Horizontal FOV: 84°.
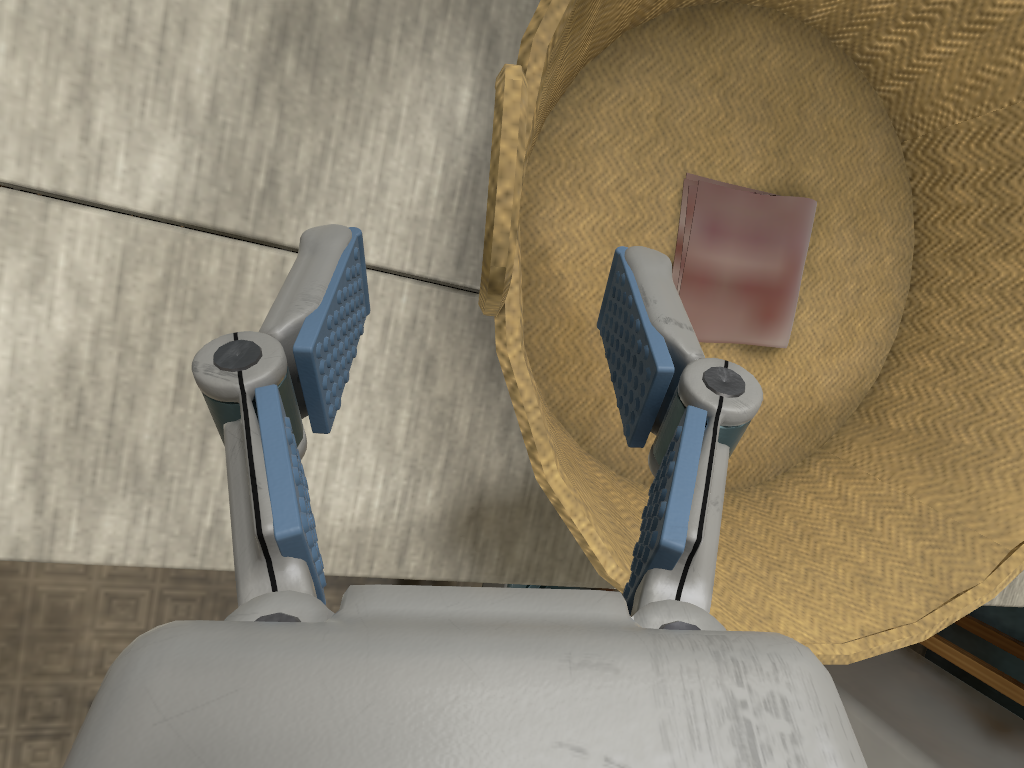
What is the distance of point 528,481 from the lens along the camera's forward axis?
0.396 m

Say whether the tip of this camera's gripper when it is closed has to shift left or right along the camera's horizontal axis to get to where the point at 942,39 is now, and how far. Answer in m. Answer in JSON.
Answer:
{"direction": "right", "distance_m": 0.292}

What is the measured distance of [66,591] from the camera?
1.035 metres

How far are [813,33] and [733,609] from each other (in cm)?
39.2

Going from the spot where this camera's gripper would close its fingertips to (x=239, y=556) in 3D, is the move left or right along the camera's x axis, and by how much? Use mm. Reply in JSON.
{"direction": "left", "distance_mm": 33}

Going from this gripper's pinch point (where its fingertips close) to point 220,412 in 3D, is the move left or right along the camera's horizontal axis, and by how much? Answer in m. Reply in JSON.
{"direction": "left", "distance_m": 0.044}

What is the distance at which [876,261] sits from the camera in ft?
1.475

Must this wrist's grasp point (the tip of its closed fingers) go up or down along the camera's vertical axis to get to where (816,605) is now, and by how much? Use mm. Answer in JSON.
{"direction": "down", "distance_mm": 153}

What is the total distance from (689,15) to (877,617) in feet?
1.294

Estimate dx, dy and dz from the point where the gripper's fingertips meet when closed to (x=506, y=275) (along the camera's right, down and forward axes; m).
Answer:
(0.004, -0.016, 0.045)

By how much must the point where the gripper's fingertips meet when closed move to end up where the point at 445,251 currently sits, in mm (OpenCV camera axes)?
(-36, -64, 217)

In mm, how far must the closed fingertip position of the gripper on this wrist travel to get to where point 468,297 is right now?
230

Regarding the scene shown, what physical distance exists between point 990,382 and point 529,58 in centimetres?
41.8

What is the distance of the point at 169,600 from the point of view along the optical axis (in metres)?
1.092

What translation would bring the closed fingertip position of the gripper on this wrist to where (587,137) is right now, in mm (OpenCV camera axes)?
(54, -138, 225)

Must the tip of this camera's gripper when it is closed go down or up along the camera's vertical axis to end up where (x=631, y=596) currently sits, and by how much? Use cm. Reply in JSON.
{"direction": "down", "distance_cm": 5.3}

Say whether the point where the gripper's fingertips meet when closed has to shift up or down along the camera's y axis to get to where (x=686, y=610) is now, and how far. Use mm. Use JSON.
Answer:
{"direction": "down", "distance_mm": 48}

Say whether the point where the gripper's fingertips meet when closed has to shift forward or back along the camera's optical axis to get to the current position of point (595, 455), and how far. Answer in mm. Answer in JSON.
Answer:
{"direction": "forward", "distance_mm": 266}

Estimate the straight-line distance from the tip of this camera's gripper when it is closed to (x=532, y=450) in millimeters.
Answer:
111

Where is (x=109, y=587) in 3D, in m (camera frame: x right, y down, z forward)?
(-0.753, 0.381, 1.056)
